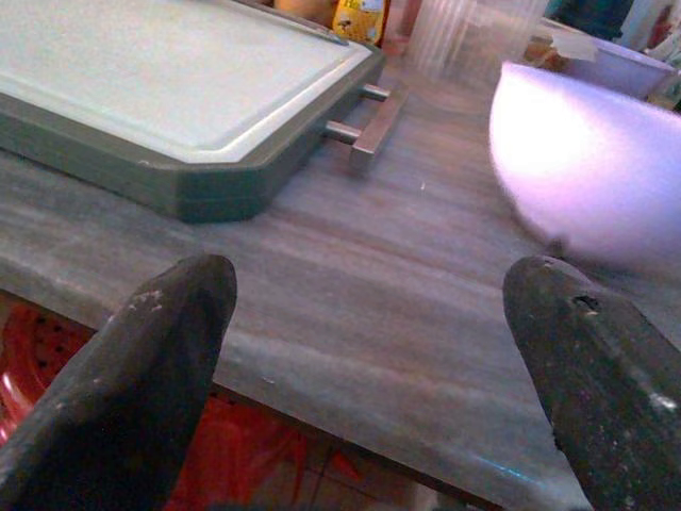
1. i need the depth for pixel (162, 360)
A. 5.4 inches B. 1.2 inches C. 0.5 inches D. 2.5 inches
D
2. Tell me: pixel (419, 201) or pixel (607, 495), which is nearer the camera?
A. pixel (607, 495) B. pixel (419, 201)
A
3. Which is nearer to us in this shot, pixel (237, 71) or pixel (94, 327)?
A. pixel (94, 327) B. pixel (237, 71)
A
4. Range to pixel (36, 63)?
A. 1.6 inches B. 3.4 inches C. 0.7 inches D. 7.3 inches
D
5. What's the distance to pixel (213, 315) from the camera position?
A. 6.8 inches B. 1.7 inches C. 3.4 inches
C
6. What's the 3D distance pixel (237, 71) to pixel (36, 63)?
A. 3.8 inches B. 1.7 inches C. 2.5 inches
A
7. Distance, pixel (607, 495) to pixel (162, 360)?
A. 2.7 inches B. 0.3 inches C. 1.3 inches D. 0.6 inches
A
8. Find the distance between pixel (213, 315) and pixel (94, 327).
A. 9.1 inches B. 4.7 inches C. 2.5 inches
C
